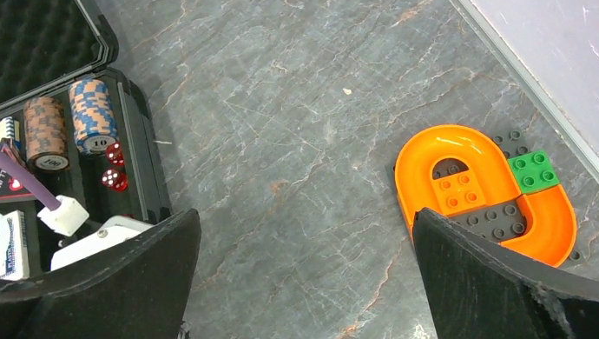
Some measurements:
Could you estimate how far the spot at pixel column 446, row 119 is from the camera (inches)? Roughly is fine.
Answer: 14
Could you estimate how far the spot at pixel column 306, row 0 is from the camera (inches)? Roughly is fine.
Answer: 18
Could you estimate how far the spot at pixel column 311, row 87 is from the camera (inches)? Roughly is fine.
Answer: 16
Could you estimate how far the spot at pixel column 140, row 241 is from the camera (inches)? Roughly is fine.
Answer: 4
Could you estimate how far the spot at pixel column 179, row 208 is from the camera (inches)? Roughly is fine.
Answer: 15
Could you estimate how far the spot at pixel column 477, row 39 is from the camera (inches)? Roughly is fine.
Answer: 15
